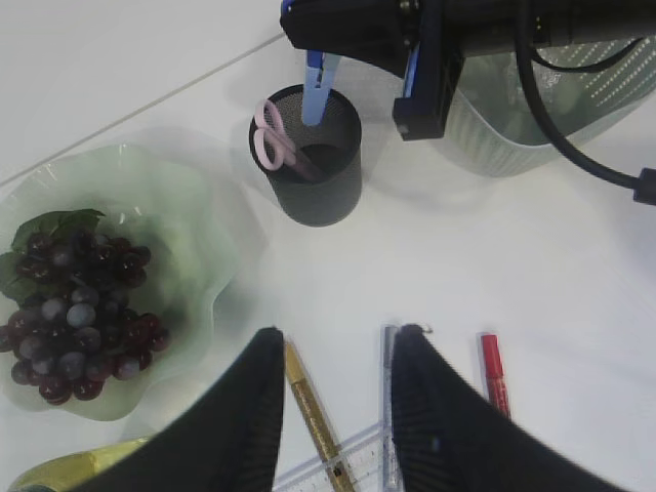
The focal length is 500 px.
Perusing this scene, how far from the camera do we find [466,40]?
0.265m

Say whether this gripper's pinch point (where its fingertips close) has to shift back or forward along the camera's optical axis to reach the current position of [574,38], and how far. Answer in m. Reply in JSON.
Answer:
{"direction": "forward", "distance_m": 0.130}

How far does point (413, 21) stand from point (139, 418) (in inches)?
14.57

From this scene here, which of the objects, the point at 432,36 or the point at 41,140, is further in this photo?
the point at 41,140

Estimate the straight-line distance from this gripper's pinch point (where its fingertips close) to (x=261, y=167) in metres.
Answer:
0.276

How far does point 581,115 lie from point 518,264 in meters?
0.150

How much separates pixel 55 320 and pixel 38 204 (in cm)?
12.5

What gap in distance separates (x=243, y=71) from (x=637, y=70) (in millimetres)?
355

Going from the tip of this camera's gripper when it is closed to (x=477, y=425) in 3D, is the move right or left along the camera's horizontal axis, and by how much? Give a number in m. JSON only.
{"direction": "right", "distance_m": 0.020}

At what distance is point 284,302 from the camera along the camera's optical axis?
0.444 m

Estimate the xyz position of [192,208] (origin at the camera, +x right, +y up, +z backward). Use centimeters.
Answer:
(-12.1, 1.9, -44.6)

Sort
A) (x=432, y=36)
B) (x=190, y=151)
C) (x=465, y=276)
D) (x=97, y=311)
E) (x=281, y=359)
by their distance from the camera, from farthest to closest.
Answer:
(x=190, y=151) → (x=465, y=276) → (x=97, y=311) → (x=432, y=36) → (x=281, y=359)

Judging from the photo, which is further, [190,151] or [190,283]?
[190,151]

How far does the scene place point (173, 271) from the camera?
463mm

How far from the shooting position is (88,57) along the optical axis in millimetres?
550

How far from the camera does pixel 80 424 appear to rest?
1.398 feet

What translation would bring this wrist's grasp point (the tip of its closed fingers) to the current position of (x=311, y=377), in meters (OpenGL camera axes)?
(-0.017, -0.092, -0.301)

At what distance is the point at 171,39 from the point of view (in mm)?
546

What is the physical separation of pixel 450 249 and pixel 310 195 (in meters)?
0.141

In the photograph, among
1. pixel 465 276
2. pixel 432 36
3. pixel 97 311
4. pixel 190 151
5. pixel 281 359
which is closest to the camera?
pixel 281 359

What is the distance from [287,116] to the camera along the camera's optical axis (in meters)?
0.413

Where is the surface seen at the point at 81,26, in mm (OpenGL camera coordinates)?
(-274, 225, -563)

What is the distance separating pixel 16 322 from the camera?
0.362m

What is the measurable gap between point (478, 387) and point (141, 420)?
0.910ft

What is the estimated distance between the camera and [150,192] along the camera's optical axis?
46.2 cm

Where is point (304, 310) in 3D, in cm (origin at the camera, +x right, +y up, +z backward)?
(-2.1, -7.0, -44.0)

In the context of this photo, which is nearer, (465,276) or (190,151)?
(465,276)
